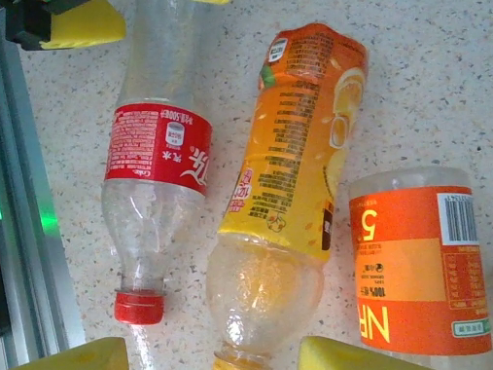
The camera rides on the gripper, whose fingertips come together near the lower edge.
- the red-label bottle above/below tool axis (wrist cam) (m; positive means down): -0.006
